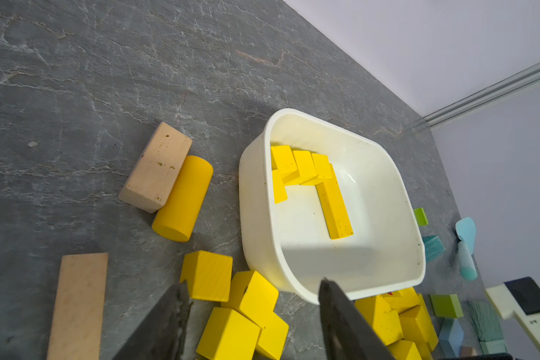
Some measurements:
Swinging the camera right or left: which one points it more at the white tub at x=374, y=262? right
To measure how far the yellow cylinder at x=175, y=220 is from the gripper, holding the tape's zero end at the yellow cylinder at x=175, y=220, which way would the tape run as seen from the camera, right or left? right
